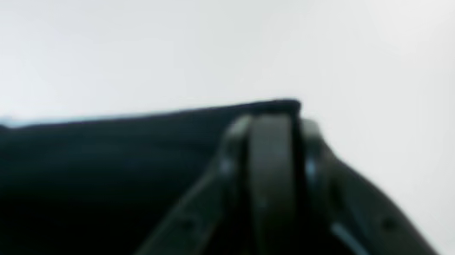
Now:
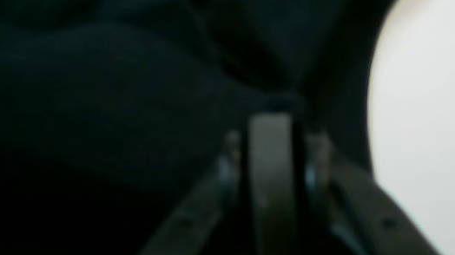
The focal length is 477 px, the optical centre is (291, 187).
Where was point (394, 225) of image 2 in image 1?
on the gripper
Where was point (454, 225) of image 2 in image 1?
out of view
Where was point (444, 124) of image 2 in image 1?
out of view
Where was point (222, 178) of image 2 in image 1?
on the gripper
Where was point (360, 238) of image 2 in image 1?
on the gripper
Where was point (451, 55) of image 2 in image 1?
out of view
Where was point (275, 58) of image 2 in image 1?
out of view
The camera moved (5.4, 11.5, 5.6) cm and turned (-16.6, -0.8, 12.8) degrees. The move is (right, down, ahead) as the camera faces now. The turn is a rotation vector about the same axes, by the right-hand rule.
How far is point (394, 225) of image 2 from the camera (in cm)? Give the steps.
Match in image 1: it moves with the camera, so can't triangulate
Depth ~ 8.5 cm
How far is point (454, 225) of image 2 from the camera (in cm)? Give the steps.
Match in image 1: out of view, so can't triangulate
Depth ~ 18.1 cm
